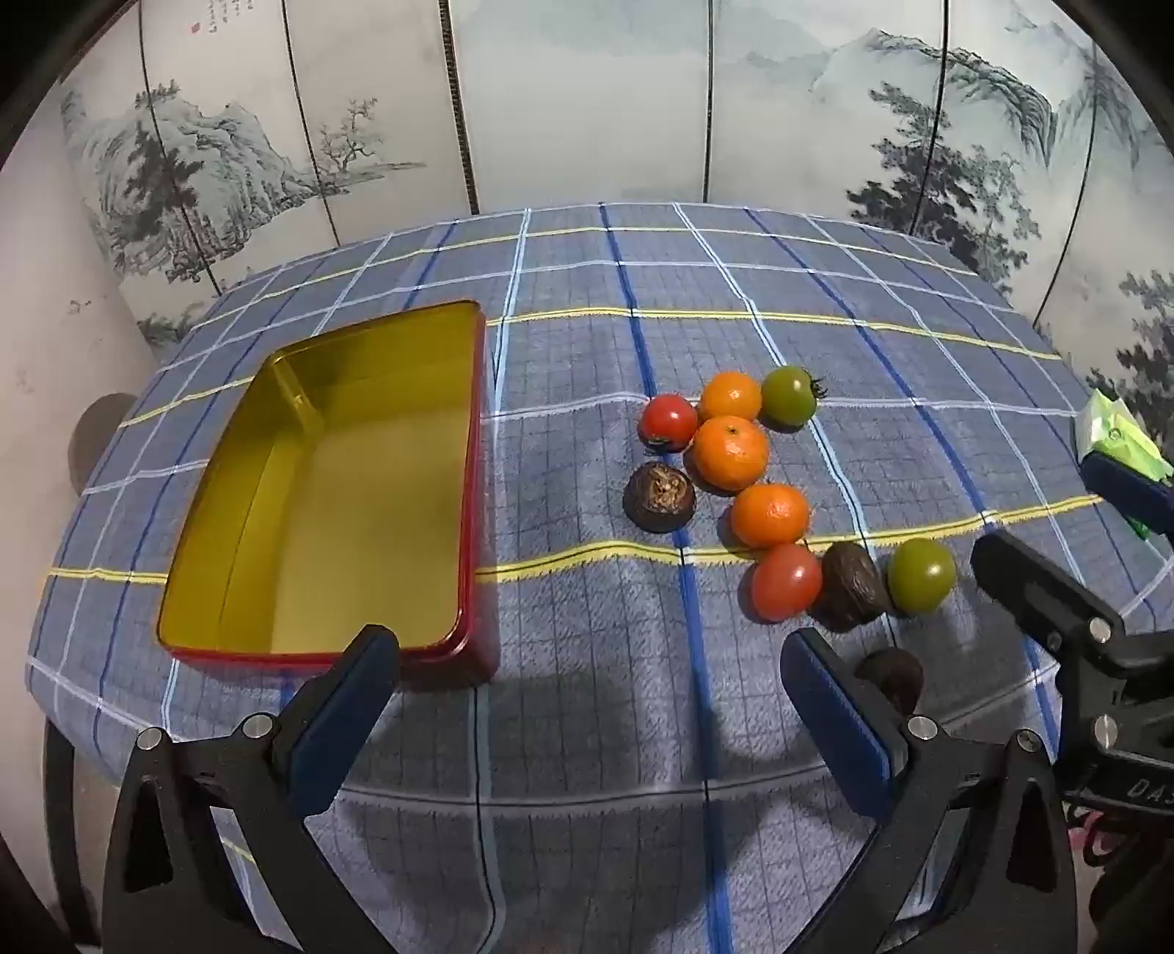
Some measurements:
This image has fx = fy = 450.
Operator: If I exchange the positions of the small red tomato at (x=670, y=419) and the green fruit at (x=923, y=574), which way does the green fruit at (x=923, y=574) travel in this photo, left or right?
Robot: left
Operator: Hit the green fruit at (x=923, y=574) from its right side, as seen in the image: would it move toward the picture's middle?
Robot: yes
Operator: In pixel coordinates with the origin at the top-left and y increasing downward, which has the smaller y value: the green fruit at (x=923, y=574) or the small red tomato at (x=670, y=419)?
Robot: the small red tomato
